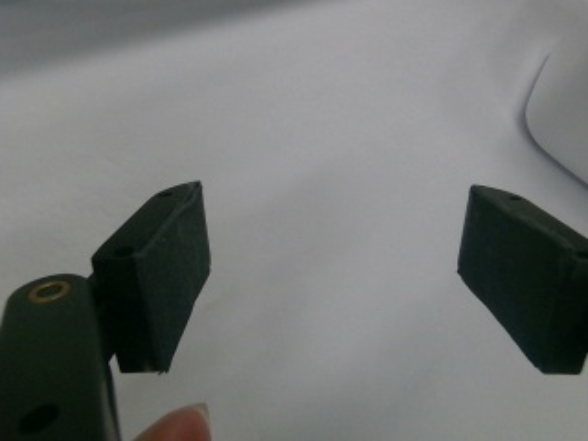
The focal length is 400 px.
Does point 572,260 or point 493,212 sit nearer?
point 572,260

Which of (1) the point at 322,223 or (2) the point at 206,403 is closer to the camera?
(2) the point at 206,403

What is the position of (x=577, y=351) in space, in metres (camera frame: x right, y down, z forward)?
(0.056, 0.026, 0.076)

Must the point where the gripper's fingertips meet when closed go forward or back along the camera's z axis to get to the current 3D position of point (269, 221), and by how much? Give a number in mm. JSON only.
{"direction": "forward", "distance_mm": 64}

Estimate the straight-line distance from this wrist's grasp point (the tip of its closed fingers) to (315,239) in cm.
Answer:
6.7

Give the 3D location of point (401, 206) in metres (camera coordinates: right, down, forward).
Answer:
(0.052, -0.007, 0.192)

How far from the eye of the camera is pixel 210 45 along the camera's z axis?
0.662 feet

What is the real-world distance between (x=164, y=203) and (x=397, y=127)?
15.3 centimetres

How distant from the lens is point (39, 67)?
0.571 feet

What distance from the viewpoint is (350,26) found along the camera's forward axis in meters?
0.233

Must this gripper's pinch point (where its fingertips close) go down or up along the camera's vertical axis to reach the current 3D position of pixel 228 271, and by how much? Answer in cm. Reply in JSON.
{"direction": "down", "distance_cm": 2.5}

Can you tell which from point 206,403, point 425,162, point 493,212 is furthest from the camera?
point 425,162

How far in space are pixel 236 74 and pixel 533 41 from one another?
220 millimetres

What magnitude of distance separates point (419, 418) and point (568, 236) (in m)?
0.107

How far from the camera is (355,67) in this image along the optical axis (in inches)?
8.72

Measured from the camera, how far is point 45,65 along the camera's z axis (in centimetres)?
17.5

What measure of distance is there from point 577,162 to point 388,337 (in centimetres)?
15.9

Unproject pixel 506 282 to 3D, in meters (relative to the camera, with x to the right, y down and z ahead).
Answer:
(0.048, 0.014, 0.089)

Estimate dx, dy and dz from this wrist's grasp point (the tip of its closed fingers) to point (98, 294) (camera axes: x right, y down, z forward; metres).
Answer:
(-0.045, 0.018, -0.033)

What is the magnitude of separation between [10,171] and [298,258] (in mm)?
116

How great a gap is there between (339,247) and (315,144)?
0.174 feet

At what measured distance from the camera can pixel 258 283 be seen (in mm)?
160

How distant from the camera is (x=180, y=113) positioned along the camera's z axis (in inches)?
7.17

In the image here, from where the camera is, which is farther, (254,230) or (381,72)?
(381,72)

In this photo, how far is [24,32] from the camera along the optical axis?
0.587ft

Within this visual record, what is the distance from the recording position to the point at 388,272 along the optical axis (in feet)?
0.576

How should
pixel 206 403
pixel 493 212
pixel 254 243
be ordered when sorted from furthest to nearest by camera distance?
pixel 254 243, pixel 206 403, pixel 493 212
